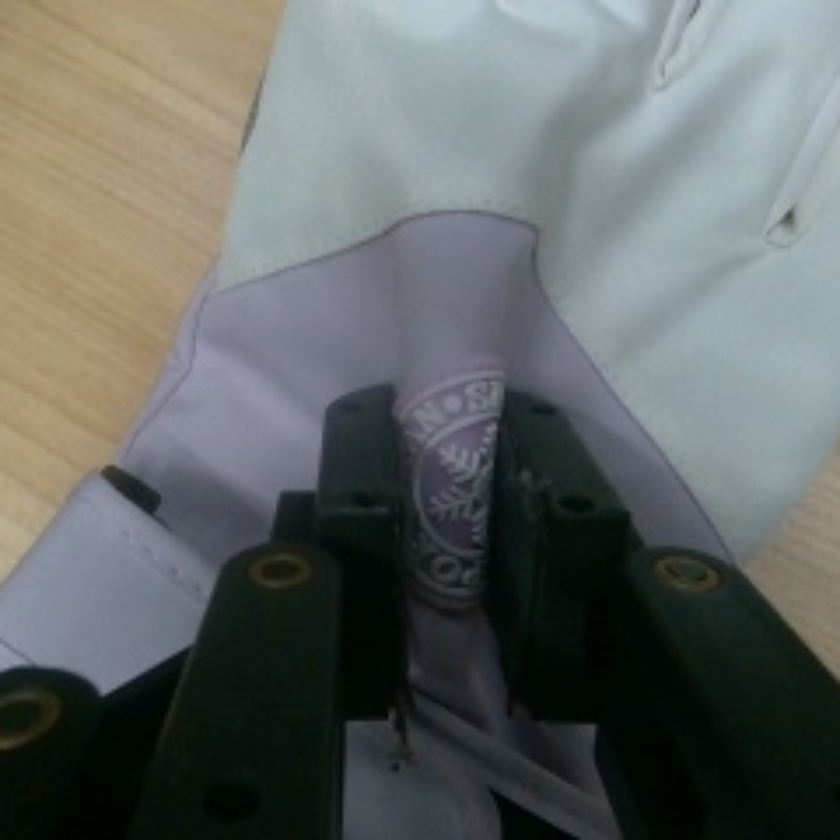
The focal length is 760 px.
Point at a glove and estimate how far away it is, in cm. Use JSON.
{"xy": [614, 204], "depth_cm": 10.4}
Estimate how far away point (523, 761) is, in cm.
8.2
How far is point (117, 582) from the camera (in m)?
0.090
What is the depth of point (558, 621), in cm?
7.5
